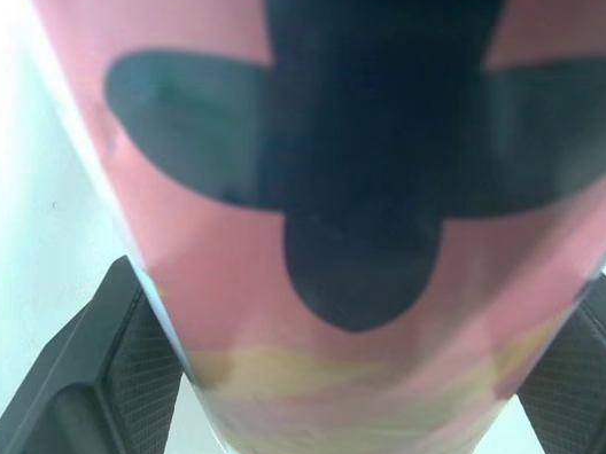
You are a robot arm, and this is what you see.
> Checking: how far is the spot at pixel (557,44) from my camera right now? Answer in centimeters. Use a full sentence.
The range from the camera to the spot at pixel (557,44) is 3.6 centimeters.
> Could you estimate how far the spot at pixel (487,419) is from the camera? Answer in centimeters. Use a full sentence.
The camera is separated from the spot at pixel (487,419) by 7.2 centimeters.
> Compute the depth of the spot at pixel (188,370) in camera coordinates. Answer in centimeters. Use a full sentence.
Along the camera's viewing axis, the spot at pixel (188,370) is 6.9 centimeters out.
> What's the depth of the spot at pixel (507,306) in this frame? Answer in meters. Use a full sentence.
The camera is separated from the spot at pixel (507,306) by 0.055 meters.
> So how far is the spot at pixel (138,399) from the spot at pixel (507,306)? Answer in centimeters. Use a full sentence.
The 3D distance between the spot at pixel (138,399) and the spot at pixel (507,306) comes to 5.1 centimeters.
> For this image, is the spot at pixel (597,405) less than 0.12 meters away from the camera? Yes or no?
Yes
